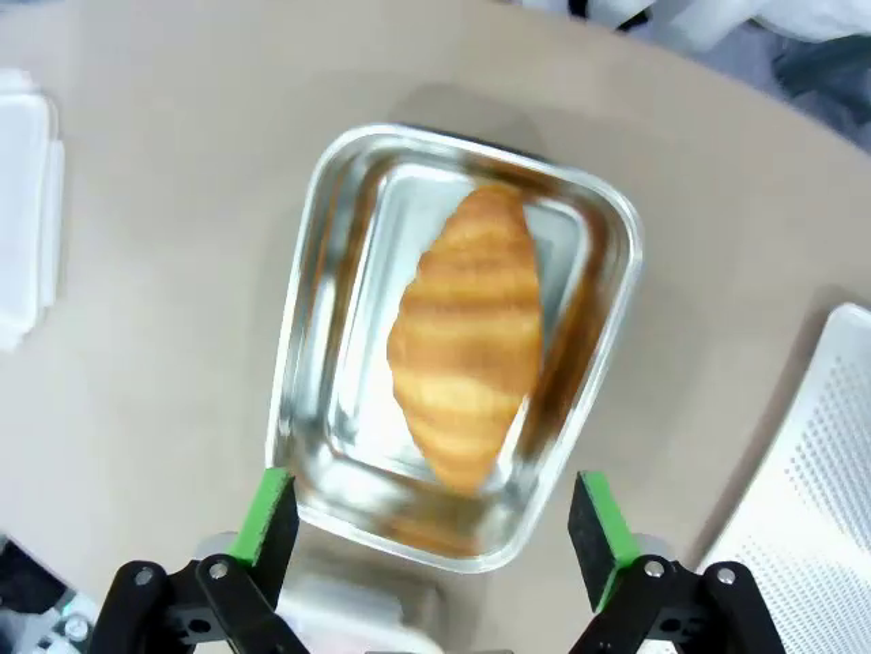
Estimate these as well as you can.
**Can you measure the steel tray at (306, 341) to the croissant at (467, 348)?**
7.6 centimetres.

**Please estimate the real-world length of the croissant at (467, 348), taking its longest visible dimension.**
11.1 centimetres.

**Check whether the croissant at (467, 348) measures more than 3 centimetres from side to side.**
Yes.

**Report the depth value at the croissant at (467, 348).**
19.6 centimetres.

